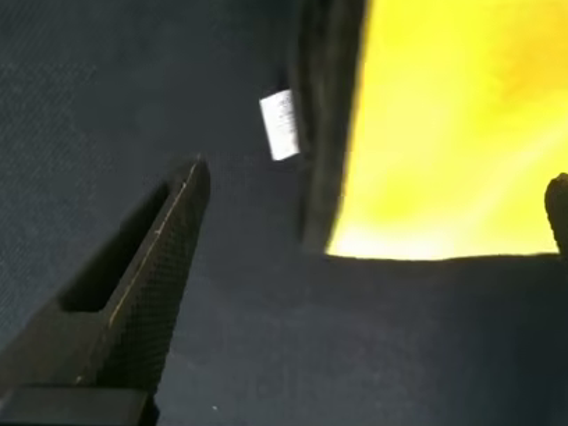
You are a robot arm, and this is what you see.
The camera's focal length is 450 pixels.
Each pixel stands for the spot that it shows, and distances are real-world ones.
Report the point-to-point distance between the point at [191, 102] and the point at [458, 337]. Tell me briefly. That's roughly 15.1 cm.
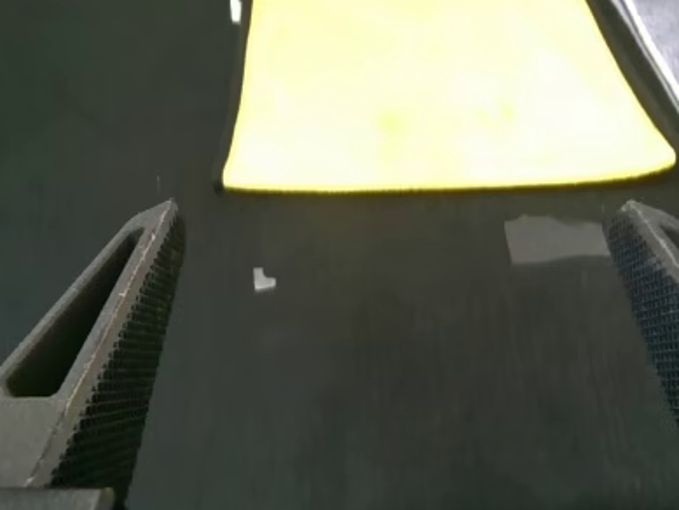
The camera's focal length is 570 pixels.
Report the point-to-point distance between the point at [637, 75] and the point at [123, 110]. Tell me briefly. That's roughly 38.4 cm.
